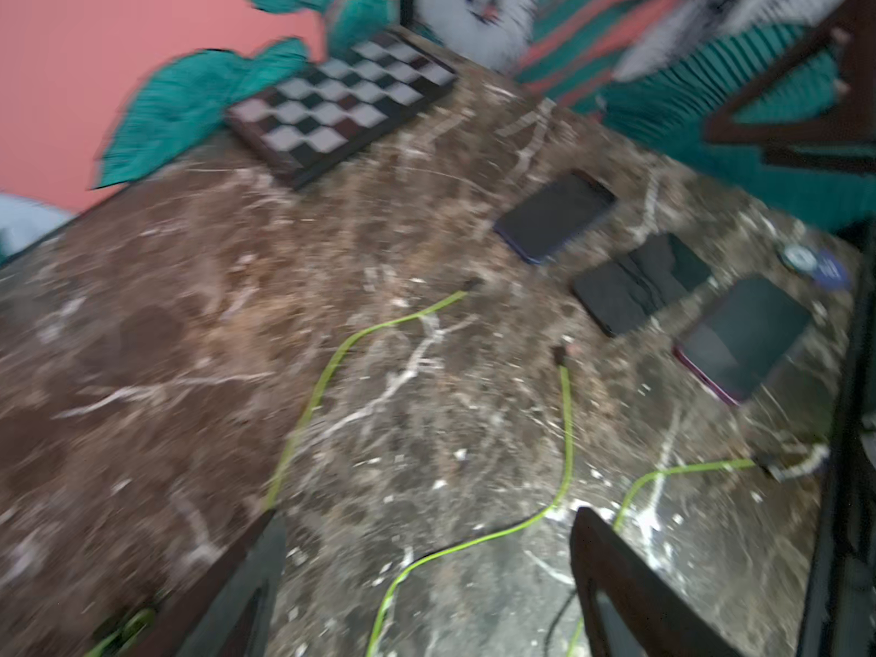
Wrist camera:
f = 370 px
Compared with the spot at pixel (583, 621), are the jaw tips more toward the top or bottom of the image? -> Top
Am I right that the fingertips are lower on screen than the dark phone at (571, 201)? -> Yes
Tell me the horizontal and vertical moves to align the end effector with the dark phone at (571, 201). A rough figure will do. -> 17 cm right / 1 cm up
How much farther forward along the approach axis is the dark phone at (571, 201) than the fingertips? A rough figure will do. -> About 38 cm
